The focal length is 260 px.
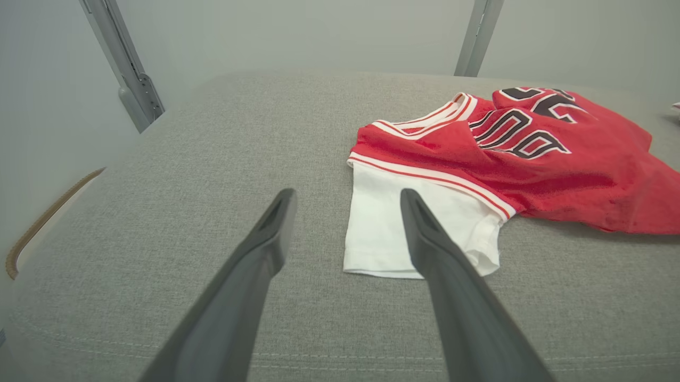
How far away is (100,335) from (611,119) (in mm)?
470

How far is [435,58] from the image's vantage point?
2.445 feet

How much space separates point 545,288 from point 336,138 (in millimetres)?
241

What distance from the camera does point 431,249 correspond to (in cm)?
7.8

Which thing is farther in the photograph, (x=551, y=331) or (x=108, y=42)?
(x=108, y=42)

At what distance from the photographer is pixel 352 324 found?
18.8cm

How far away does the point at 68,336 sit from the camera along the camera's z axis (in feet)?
0.60

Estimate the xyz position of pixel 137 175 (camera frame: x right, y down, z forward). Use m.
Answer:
(-0.217, -0.016, 0.271)

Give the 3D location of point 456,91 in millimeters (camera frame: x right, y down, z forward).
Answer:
(189, -162, 413)

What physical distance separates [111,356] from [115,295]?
4.2 centimetres

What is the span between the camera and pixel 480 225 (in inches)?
8.52

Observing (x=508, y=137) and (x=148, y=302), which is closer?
(x=148, y=302)

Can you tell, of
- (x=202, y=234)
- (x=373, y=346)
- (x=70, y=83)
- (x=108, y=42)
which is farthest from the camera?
(x=108, y=42)

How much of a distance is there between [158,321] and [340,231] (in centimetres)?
15.0

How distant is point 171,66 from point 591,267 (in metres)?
1.04

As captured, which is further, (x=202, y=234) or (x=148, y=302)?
(x=202, y=234)

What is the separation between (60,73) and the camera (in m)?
0.50

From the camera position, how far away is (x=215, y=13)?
677 mm

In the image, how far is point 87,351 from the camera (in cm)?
18.1

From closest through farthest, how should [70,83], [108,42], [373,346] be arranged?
[373,346] < [70,83] < [108,42]

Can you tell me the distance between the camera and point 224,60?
0.77 m

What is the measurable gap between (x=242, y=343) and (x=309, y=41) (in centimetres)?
80.9

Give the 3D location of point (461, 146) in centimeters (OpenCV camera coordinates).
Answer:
(11.2, -4.2, 23.9)
